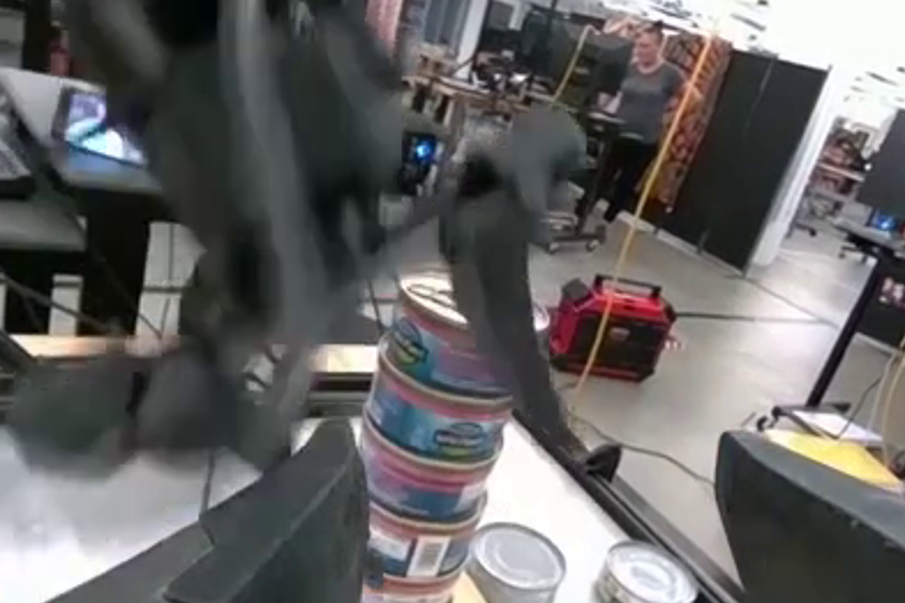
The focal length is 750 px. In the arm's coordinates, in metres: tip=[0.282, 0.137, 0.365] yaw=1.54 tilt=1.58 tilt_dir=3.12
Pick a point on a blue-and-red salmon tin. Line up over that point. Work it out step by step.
Blue-and-red salmon tin: pixel (446, 426)
Spot straight below the gripper: below the image
Gap right in the image ≈ 0.004 m
Gap up in the image ≈ 0.269 m
Image right, in the arm's axes = (cos(yaw), sin(yaw)) = (cos(1.54), sin(1.54)) = (0.031, 1.000)
Image up, in the arm's axes = (-sin(yaw), cos(yaw)) = (-1.000, 0.031)
Move = gap right · image right + gap up · image up = 0.004 · (0.031, 1.000) + 0.269 · (-1.000, 0.031) = (-0.269, 0.012) m
Target = tip + move = (0.282, 0.137) + (-0.269, 0.012) = (0.013, 0.149) m
Length of the move = √((-0.269)² + 0.012²) = 0.269 m
Lined up before moving (within 0.02 m)? 0.269 ≥ 0.02, so no
